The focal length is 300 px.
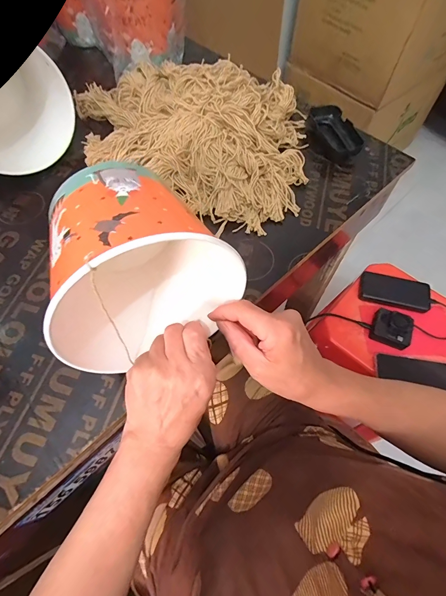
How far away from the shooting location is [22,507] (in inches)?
10.65

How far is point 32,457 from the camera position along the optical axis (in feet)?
0.93

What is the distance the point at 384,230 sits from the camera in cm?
156.9

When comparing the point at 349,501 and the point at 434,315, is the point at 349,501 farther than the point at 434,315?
No

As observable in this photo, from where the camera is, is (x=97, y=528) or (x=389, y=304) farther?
(x=389, y=304)

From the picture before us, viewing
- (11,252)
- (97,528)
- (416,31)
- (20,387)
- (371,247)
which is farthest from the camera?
(371,247)

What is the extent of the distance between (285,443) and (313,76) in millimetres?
1390

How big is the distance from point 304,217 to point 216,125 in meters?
0.18

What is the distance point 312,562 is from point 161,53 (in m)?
0.74

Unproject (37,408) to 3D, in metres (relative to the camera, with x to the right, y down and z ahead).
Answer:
(-0.187, 0.111, 0.301)

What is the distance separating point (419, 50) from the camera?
3.473ft

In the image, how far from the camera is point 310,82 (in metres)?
1.24

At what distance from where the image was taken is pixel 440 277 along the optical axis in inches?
64.49

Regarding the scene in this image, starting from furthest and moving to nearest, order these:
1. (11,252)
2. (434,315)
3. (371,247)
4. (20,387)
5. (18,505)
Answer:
1. (371,247)
2. (434,315)
3. (11,252)
4. (20,387)
5. (18,505)

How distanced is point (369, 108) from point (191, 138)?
109.6 cm

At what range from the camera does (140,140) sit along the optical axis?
43.6 cm

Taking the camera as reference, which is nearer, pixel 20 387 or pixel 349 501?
pixel 349 501

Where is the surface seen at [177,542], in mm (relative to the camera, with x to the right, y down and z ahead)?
(-61, 325, 399)

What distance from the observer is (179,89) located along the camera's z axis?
1.564 ft

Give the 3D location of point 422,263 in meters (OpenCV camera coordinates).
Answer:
(1.082, -0.186, 1.624)

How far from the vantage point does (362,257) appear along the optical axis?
5.443ft

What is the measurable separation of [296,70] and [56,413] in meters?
1.49

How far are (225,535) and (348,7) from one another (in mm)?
1360
